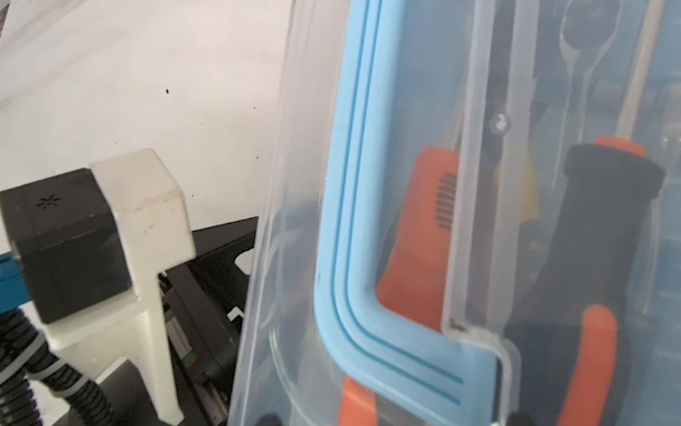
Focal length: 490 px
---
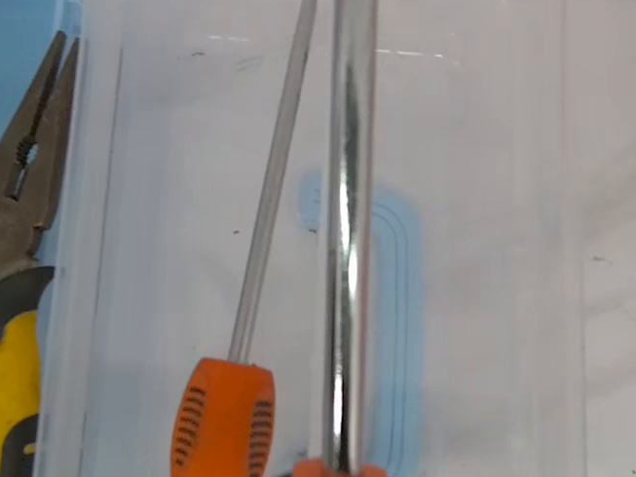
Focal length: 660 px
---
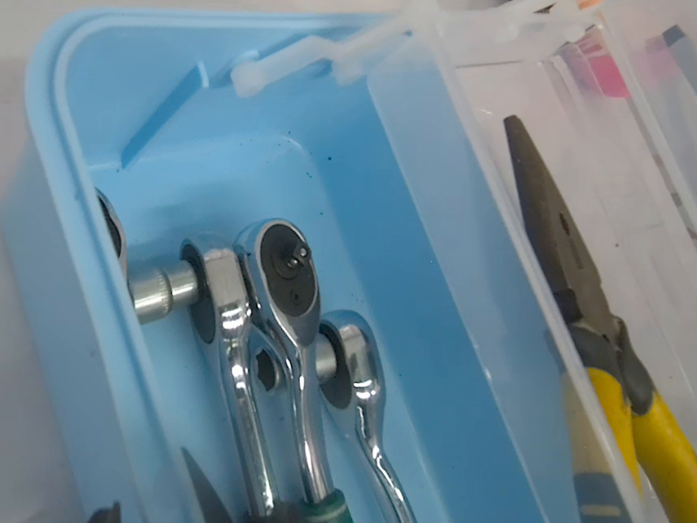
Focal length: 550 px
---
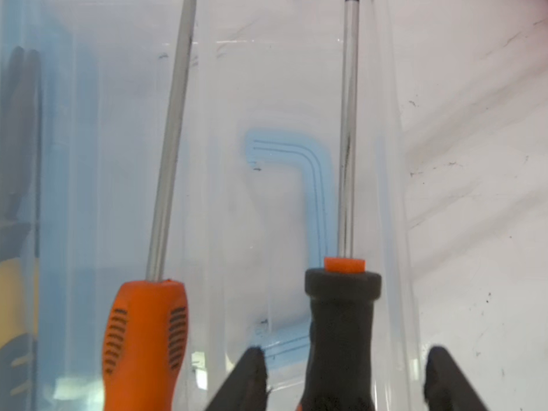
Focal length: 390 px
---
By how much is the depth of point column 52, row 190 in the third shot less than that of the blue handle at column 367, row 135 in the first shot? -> 3.6cm.
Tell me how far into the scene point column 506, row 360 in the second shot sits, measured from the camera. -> Around 28.5cm.
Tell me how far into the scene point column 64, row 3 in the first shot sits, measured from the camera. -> Around 50.2cm.
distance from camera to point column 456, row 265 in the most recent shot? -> Around 24.2cm.
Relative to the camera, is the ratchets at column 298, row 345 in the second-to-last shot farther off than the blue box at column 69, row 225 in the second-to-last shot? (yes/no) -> Yes.
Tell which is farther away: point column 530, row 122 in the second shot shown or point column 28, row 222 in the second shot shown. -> Point column 530, row 122 in the second shot shown.
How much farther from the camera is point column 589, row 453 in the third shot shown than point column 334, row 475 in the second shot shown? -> 7.8cm.
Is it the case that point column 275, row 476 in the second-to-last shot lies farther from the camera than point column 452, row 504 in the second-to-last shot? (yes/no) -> No.
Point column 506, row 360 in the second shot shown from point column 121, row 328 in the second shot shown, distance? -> Around 16.3cm.
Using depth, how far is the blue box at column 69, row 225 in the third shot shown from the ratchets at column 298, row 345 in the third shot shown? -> Around 10.0cm.
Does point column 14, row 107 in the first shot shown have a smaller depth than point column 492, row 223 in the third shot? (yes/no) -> No.
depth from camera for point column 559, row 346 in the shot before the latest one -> Around 15.2cm.
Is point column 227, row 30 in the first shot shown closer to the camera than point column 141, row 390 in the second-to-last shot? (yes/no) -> No.
